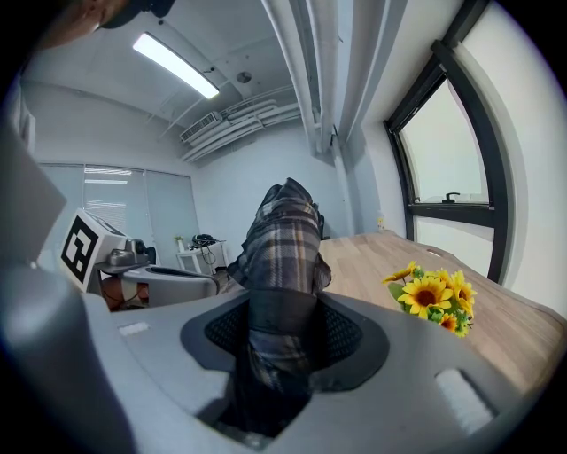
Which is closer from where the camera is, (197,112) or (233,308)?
(233,308)

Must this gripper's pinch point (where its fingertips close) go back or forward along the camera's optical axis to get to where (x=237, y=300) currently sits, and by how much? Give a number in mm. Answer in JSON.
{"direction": "back", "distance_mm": 33}

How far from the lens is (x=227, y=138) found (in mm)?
2177

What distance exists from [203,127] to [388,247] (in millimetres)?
3034

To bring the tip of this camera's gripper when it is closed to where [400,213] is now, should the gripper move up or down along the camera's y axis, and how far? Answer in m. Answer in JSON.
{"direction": "up", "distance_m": 0.156}

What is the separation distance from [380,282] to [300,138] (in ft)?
8.334

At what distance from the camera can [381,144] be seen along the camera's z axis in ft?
3.196

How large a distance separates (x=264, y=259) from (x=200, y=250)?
8.188 ft

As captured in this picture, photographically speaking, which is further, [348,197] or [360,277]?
[348,197]

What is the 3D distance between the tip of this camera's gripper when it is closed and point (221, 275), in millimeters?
3155

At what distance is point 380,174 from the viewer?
102.0 cm

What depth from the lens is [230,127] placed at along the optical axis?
1.983 m

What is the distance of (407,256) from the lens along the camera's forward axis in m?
0.508

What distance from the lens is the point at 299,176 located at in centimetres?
228.8

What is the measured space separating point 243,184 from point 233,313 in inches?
107.93

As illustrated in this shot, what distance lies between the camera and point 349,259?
69.6cm

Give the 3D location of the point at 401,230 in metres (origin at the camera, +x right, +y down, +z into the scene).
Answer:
(1.090, 0.061, 1.014)

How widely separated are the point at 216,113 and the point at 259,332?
2839 millimetres

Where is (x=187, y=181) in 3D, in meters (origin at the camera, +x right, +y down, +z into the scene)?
(-2.222, -0.981, 2.563)

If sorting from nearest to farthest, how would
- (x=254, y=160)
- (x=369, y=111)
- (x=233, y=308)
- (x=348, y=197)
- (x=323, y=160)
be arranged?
(x=233, y=308) < (x=369, y=111) < (x=348, y=197) < (x=323, y=160) < (x=254, y=160)

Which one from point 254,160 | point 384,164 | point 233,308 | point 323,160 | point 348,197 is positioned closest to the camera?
point 233,308

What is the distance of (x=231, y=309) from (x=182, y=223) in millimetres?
3092

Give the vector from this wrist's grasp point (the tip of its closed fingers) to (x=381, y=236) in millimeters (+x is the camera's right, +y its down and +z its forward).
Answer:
(775, 42, 823)

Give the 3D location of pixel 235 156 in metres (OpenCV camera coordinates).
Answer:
(-1.058, -1.442, 2.558)

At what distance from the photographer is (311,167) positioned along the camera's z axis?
2222mm

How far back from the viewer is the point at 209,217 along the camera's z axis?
9.099 ft

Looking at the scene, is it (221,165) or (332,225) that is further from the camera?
(221,165)
